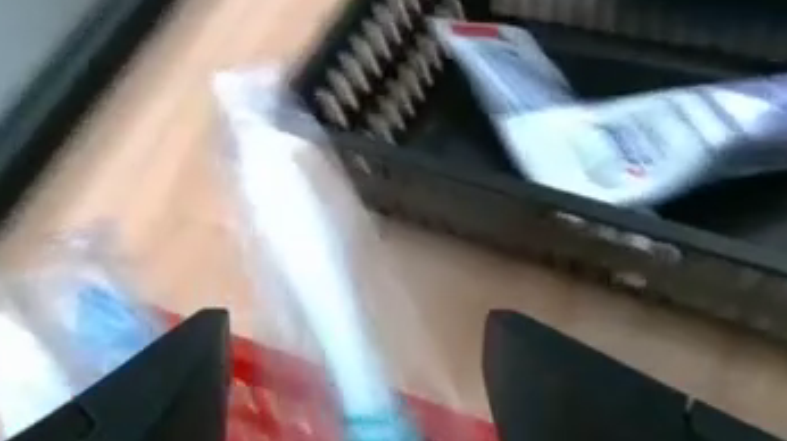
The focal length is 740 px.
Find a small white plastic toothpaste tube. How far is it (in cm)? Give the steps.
Location: (631, 148)
Opposite edges: (706, 86), (720, 178)
Apparent size = √((720 − 706)² + (178 − 86)²) = 93 px
Actual size ≈ 2.3 cm
Distance from the camera = focal length × actual size / apparent size = 740 × 2.3 / 93 = 18.3 cm
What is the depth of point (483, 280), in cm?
20.1
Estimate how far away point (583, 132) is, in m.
0.18
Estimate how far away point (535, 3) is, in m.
0.23
